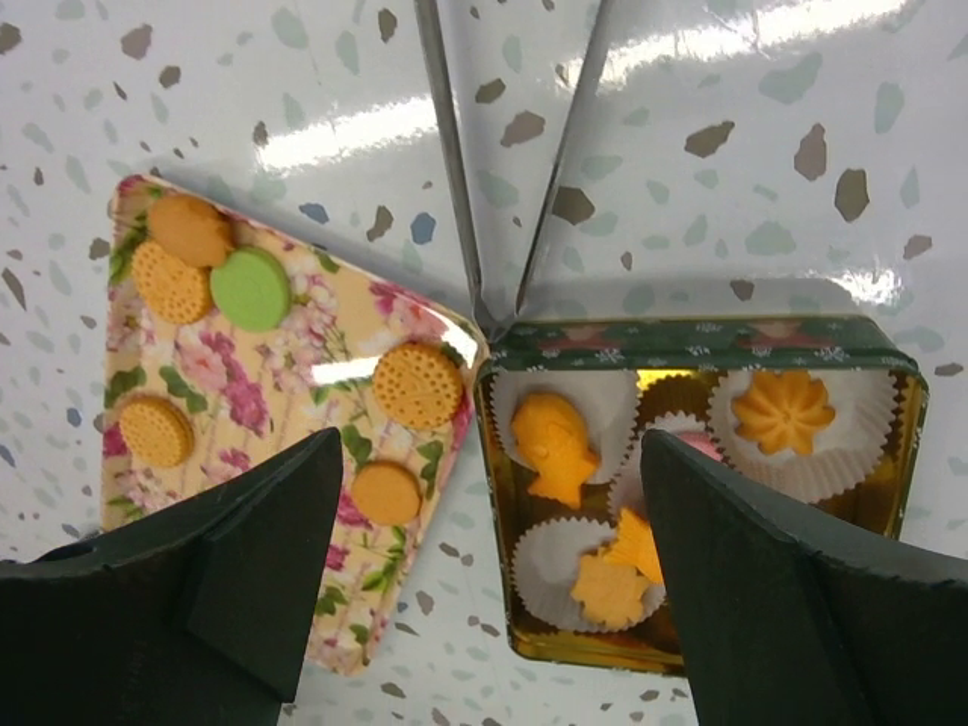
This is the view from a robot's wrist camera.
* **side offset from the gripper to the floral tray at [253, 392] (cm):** 14.0 to the left
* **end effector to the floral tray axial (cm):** 13.0
